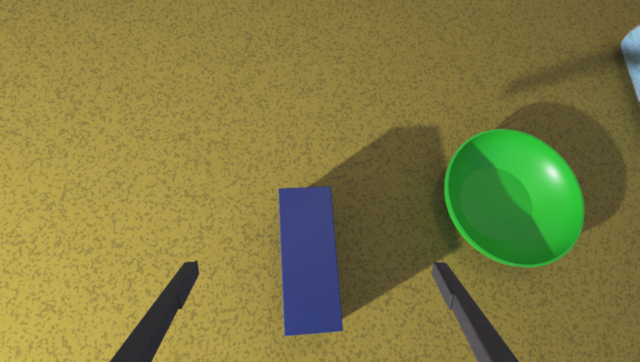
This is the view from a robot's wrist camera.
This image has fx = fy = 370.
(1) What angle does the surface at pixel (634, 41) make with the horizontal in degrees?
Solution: 90
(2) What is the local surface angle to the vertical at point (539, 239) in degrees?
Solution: 49
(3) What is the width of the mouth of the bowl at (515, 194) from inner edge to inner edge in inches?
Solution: 3.9
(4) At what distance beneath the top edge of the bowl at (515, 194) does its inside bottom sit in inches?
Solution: 1.0
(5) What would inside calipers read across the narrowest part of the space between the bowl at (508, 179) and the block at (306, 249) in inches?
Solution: 3.3
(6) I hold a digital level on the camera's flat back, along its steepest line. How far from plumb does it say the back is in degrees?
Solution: 72
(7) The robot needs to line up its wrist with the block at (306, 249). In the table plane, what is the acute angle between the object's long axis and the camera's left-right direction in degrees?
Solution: 86
